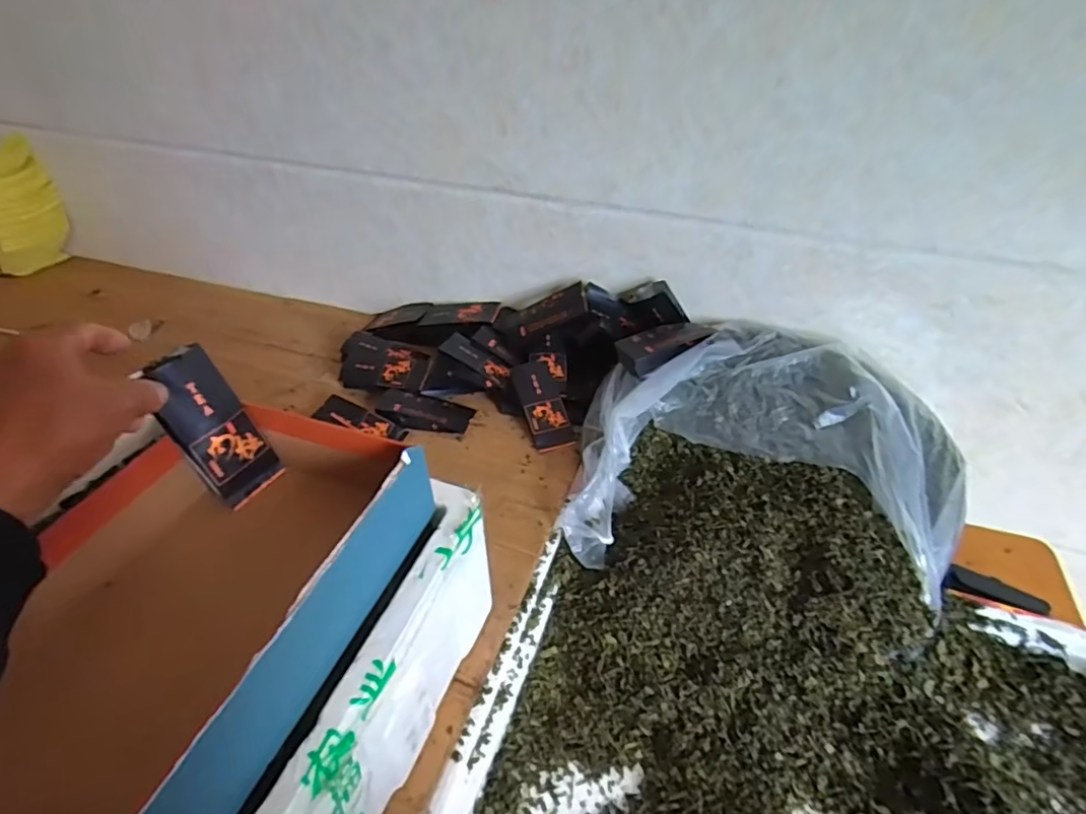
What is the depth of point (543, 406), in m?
0.774
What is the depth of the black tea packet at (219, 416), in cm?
47.0
